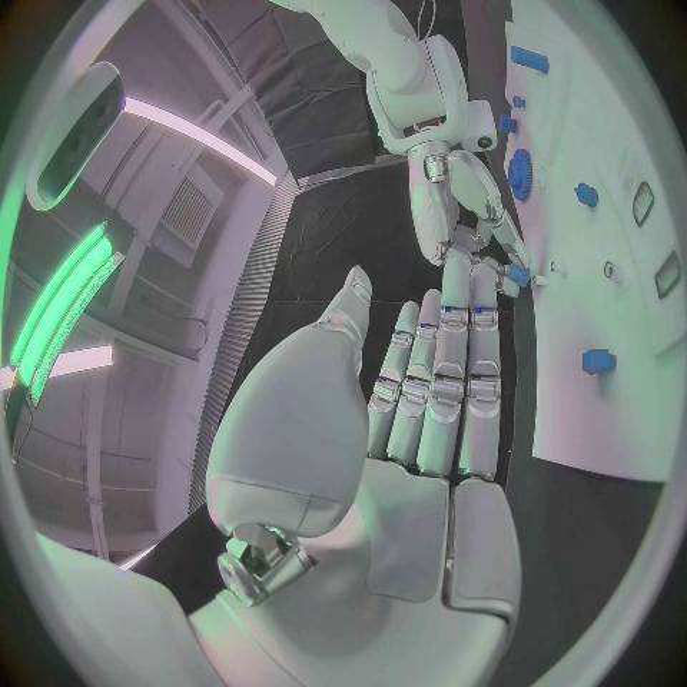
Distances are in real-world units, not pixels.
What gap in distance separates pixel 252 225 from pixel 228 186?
79.2cm

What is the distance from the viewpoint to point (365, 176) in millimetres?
1042

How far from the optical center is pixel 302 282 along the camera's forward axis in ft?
3.50

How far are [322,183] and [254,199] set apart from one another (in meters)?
1.13

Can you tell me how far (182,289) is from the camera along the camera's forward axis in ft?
5.32

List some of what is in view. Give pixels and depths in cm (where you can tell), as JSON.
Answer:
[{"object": "vent grille", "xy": [189, 215], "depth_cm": 148.1}, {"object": "green-lit panel", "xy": [65, 294]}]

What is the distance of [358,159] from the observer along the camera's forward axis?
1.01 meters

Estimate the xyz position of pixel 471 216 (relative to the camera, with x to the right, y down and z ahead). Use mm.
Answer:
(555, -456, 693)

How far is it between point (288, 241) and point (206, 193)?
143.1 centimetres

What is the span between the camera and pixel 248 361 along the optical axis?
3.608 ft

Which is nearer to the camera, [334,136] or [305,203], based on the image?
[334,136]

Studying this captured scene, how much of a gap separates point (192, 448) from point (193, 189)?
205.2 centimetres

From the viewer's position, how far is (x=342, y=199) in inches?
42.29

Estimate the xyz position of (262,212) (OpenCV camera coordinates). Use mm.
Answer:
(-847, -1074, 1702)

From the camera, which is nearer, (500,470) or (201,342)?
(500,470)

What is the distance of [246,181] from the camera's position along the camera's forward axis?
6.380 ft

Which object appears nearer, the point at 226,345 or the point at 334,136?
the point at 334,136

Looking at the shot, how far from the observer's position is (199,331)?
62.15 inches
